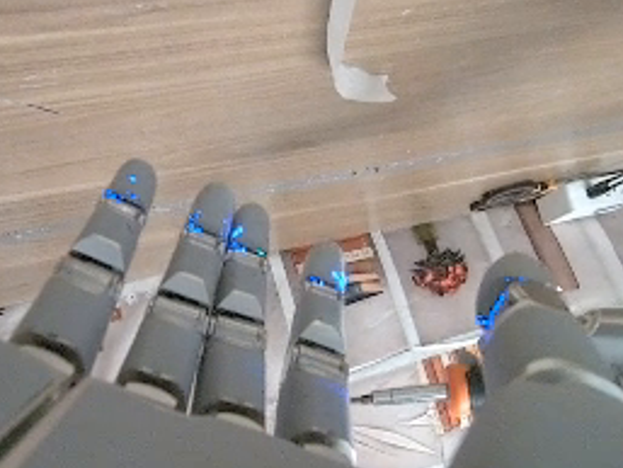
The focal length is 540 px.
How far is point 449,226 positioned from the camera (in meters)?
0.891

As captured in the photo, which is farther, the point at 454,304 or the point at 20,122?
the point at 454,304

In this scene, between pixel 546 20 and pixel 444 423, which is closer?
pixel 546 20

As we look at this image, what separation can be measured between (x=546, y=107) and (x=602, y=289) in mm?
488

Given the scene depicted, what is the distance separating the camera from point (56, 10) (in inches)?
9.72

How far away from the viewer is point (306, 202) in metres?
0.619

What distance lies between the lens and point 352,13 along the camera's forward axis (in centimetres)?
31.9

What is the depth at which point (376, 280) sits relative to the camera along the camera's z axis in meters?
0.826

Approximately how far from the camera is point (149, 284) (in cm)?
73.7

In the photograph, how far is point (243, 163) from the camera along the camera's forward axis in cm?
46.6

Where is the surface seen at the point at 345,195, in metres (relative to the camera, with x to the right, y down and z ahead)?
(0.035, -0.038, 0.634)

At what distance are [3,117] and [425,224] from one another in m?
0.684

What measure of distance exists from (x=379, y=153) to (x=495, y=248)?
17.33 inches

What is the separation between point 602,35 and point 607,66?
0.067 metres

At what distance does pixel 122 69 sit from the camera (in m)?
0.299

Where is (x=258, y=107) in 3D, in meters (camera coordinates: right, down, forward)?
(-0.040, -0.080, 0.386)

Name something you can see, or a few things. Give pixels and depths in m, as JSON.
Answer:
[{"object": "strip", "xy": [343, 10], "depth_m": 0.314}]

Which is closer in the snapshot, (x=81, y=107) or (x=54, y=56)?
(x=54, y=56)
